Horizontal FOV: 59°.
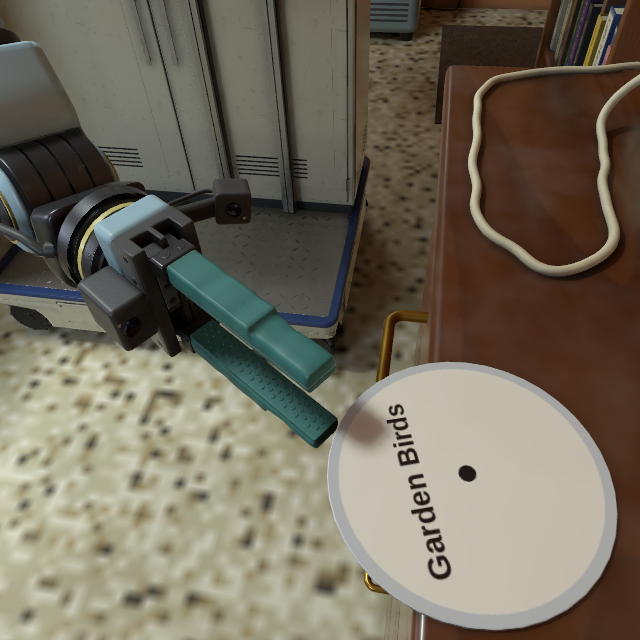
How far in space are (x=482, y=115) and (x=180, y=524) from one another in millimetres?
863

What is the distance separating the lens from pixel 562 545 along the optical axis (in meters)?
0.219

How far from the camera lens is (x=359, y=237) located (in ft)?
4.533

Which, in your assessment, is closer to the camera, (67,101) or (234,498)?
(67,101)

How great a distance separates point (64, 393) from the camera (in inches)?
47.58

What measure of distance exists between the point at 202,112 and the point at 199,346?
0.980 meters

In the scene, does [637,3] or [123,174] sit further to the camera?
[123,174]

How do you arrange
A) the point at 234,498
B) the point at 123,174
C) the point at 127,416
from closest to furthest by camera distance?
the point at 234,498 < the point at 127,416 < the point at 123,174

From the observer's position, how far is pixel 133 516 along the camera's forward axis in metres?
1.022

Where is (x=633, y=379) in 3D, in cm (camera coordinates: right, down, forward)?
(15.1, 2.9, 27.1)

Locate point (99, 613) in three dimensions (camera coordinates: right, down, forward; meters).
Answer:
(-0.359, 0.478, 0.917)

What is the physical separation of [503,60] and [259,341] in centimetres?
225.1

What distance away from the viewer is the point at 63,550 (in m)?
0.987

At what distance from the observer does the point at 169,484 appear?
41.74 inches

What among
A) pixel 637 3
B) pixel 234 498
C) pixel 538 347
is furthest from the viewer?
pixel 234 498

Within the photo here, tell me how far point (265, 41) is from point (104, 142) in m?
0.480

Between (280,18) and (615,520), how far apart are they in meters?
1.012

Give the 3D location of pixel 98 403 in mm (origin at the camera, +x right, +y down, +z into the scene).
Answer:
(-467, 176, 1188)

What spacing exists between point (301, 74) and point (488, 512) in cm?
101.2

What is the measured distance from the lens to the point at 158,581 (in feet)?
3.103

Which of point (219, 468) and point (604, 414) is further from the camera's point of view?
point (219, 468)

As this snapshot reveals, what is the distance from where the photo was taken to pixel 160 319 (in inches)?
12.25

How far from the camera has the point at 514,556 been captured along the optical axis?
21.7 centimetres
